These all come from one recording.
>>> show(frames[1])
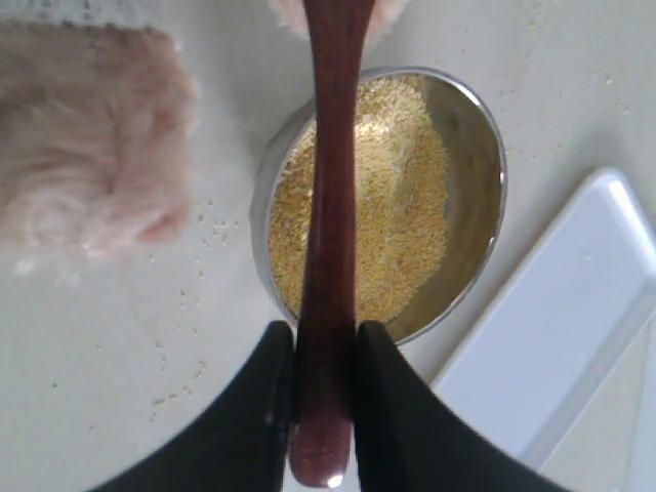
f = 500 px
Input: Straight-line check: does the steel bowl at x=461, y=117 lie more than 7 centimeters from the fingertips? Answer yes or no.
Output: yes
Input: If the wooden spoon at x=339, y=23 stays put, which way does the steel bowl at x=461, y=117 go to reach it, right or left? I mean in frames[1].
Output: left
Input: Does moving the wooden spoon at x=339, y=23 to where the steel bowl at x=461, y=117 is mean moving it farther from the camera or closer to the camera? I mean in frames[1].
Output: farther
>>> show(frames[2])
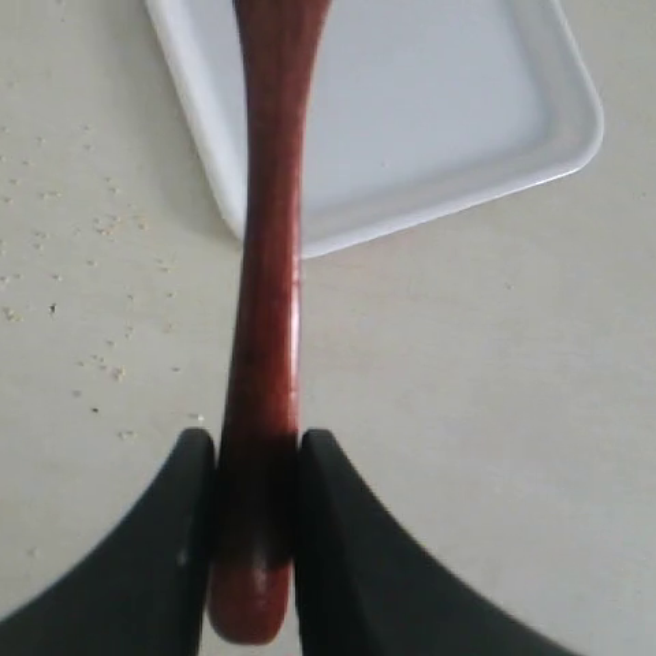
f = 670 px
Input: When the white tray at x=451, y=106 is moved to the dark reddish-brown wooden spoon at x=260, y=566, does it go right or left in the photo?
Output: left
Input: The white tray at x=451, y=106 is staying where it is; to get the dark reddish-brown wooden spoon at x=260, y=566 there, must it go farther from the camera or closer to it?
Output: farther
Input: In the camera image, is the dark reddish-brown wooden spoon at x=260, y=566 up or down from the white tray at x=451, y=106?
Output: down
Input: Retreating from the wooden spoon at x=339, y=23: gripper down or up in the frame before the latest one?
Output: down
